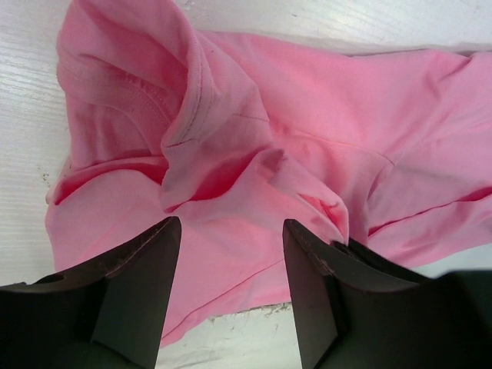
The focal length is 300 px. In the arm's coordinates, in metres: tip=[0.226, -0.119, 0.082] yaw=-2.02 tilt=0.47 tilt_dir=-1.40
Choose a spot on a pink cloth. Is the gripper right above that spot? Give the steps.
Pink cloth: at (234, 134)
Where the gripper would land: (207, 179)
Offset right in the picture ≈ 0.018 m
Offset up in the picture ≈ 0.027 m
Picture right, in the arm's axes = (cos(yaw), sin(yaw)) = (cos(-2.02), sin(-2.02)) = (-0.434, -0.901)
Picture up, in the arm's axes = (-sin(yaw), cos(yaw)) = (0.901, -0.434)
Move = offset right × picture right + offset up × picture up = 0.018 × (-0.434, -0.901) + 0.027 × (0.901, -0.434) = (0.017, -0.028) m
Target = tip + move = (0.226, -0.119) + (0.017, -0.028) = (0.243, -0.147) m
Distance to move = √(0.017² + (-0.028)²) = 0.033 m
Lined up (within 0.02 m)? 0.033 ≥ 0.02, so no
